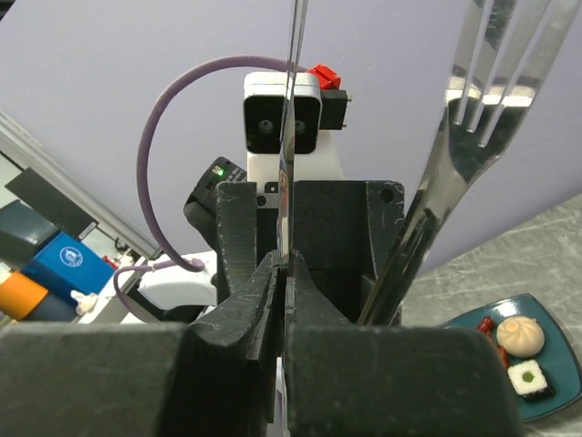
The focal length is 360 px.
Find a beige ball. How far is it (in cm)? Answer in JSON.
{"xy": [520, 334], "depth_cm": 49.8}
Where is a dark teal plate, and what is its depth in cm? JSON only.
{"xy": [556, 359], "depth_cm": 47.2}
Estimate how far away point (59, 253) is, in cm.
240.6
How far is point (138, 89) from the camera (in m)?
0.645
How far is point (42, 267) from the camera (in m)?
2.280
